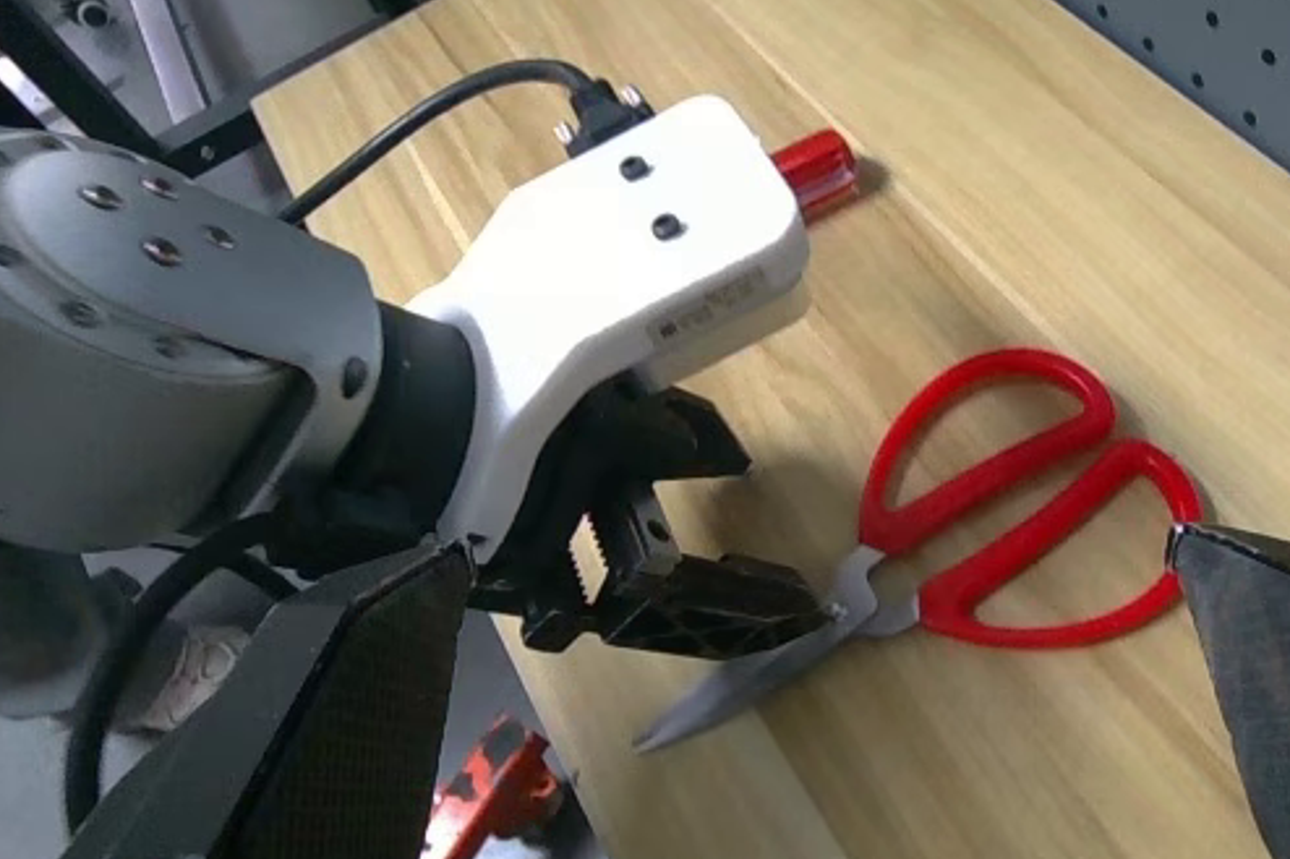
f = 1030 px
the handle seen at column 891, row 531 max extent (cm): 7.8
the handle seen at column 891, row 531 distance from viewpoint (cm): 29.7
